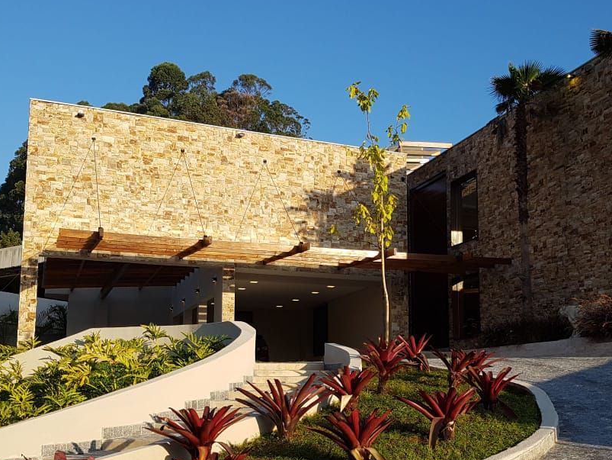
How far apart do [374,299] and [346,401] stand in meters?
15.7

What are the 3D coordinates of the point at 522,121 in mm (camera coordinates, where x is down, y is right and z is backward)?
(-2955, 5907, -18766)

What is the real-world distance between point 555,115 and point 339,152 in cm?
710

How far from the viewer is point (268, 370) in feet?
33.1

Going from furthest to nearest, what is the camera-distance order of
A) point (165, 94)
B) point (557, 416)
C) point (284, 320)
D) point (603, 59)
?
point (165, 94), point (284, 320), point (603, 59), point (557, 416)

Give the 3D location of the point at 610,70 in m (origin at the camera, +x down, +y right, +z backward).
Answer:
(-3.91, 7.47, -16.75)

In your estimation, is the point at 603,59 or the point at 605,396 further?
the point at 603,59

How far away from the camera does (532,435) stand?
648cm

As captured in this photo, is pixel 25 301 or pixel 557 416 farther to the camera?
pixel 25 301

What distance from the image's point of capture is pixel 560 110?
18.3 meters

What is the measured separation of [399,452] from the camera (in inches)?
237

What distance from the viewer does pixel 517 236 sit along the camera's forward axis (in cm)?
1953

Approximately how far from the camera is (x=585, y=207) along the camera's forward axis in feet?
55.6

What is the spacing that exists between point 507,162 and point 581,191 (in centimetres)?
344

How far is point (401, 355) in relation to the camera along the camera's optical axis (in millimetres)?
9403

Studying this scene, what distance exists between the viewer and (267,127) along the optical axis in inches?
1891

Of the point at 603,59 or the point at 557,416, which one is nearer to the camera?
the point at 557,416

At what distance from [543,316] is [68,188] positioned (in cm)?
1308

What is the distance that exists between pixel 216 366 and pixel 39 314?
2137cm

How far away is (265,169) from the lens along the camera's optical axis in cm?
2177

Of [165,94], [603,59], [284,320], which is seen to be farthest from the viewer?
[165,94]

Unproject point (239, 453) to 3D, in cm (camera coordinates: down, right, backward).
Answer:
(193, -57, -598)

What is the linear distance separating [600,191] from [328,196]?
28.7 feet
